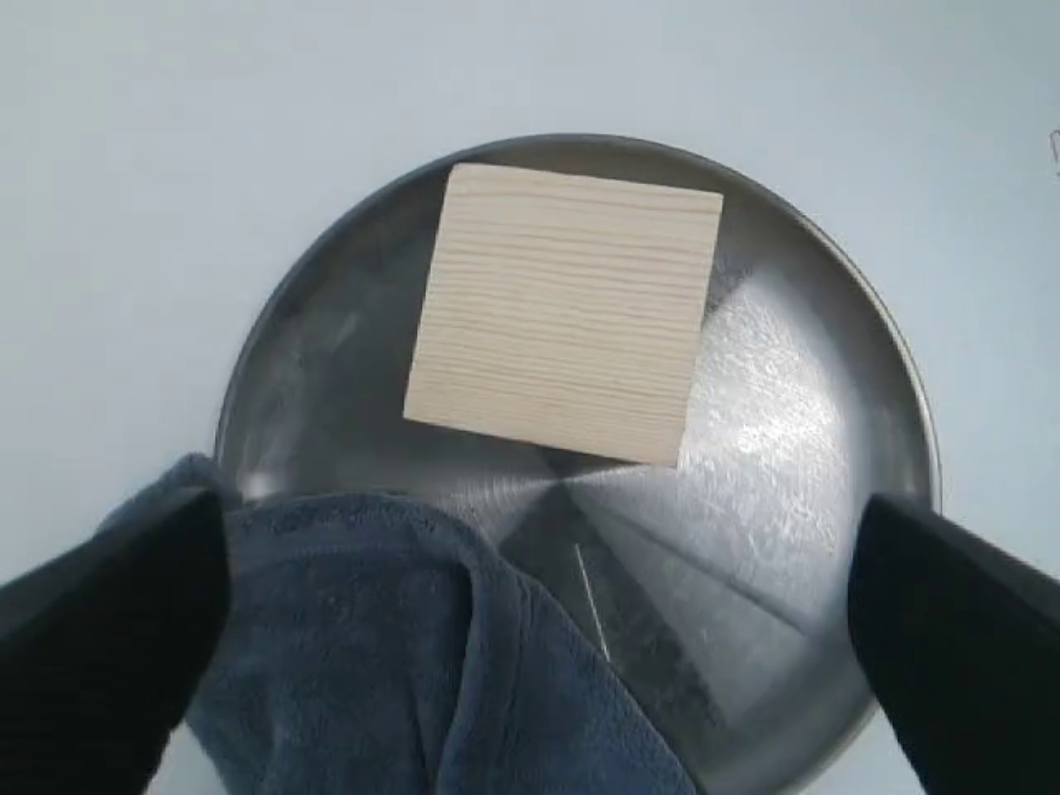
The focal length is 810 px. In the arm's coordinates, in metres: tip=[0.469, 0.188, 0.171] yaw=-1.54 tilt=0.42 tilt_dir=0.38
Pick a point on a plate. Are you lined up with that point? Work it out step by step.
Plate: pixel (701, 570)
Where the gripper would land: (598, 476)
Offset right in the picture ≈ 0.038 m
Offset up in the picture ≈ -0.032 m
Picture right, in the arm's axes = (cos(yaw), sin(yaw)) = (cos(-1.54), sin(-1.54)) = (0.031, -1.000)
Picture up, in the arm's axes = (-sin(yaw), cos(yaw)) = (1.000, 0.031)
Move = offset right × picture right + offset up × picture up = 0.038 × (0.031, -1.000) + (-0.032) × (1.000, 0.031) = (-0.031, -0.039) m
Goal = tip + move = (0.469, 0.188) + (-0.031, -0.039) = (0.438, 0.149) m
Distance to move = √((-0.031)² + (-0.039)²) = 0.050 m
Lined up (within 0.02 m)? 0.050 ≥ 0.02, so no
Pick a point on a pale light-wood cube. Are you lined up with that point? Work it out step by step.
Pale light-wood cube: pixel (557, 340)
Where the gripper would land: (598, 476)
Offset right in the picture ≈ -0.009 m
Offset up in the picture ≈ 0.046 m
Picture right, in the arm's axes = (cos(yaw), sin(yaw)) = (cos(-1.54), sin(-1.54)) = (0.031, -1.000)
Picture up, in the arm's axes = (-sin(yaw), cos(yaw)) = (1.000, 0.031)
Move = offset right × picture right + offset up × picture up = -0.009 × (0.031, -1.000) + 0.046 × (1.000, 0.031) = (0.046, 0.010) m
Goal = tip + move = (0.469, 0.188) + (0.046, 0.010) = (0.515, 0.198) m
Distance to move = √(0.046² + 0.010²) = 0.047 m
Lined up (within 0.02 m)? 0.047 ≥ 0.02, so no
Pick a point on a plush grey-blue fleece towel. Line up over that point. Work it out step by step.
Plush grey-blue fleece towel: pixel (391, 661)
Where the gripper would land: (598, 476)
Offset right in the picture ≈ -0.073 m
Offset up in the picture ≈ -0.068 m
Picture right, in the arm's axes = (cos(yaw), sin(yaw)) = (cos(-1.54), sin(-1.54)) = (0.031, -1.000)
Picture up, in the arm's axes = (-sin(yaw), cos(yaw)) = (1.000, 0.031)
Move = offset right × picture right + offset up × picture up = -0.073 × (0.031, -1.000) + (-0.068) × (1.000, 0.031) = (-0.070, 0.071) m
Goal = tip + move = (0.469, 0.188) + (-0.070, 0.071) = (0.399, 0.259) m
Distance to move = √((-0.070)² + 0.071²) = 0.100 m
Lined up before moving (within 0.02 m)? 0.100 ≥ 0.02, so no
